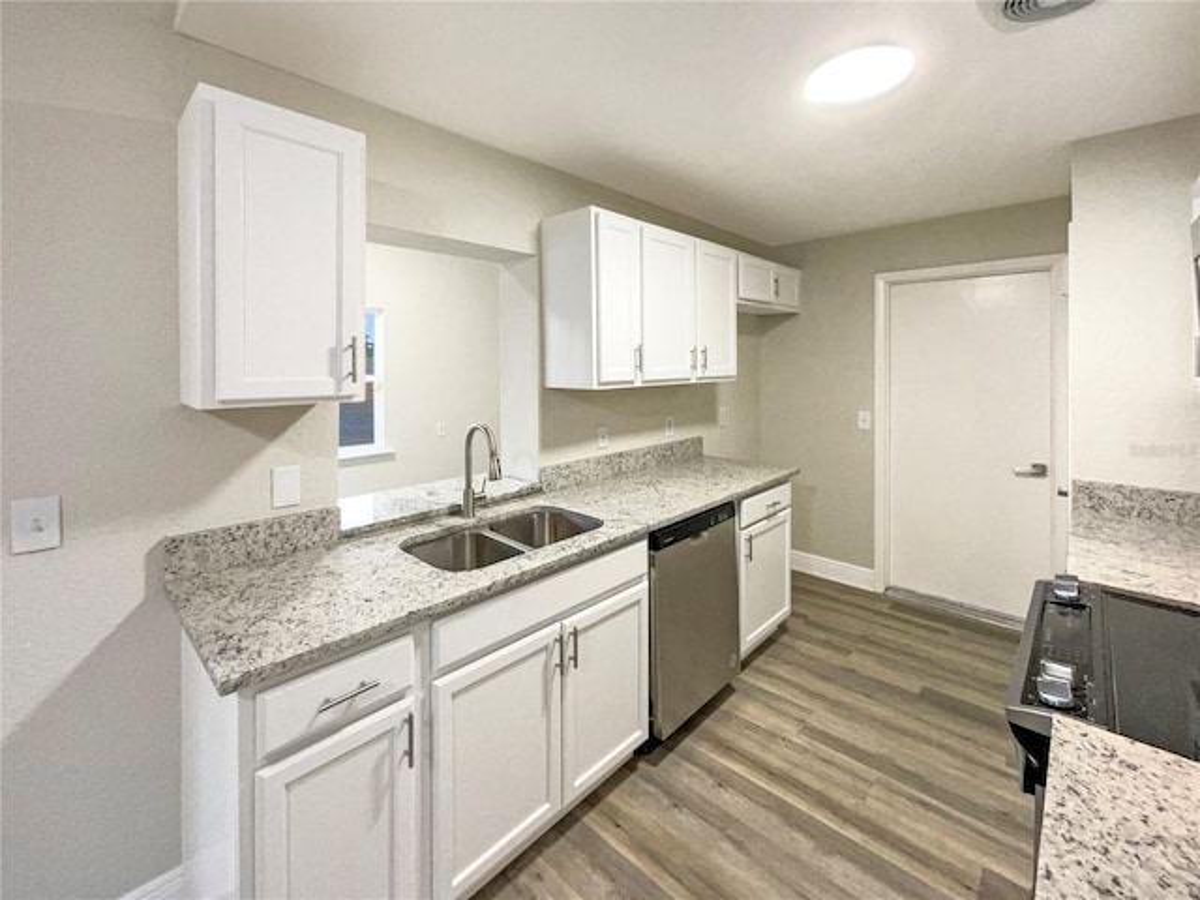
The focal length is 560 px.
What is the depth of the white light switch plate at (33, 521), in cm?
137.3
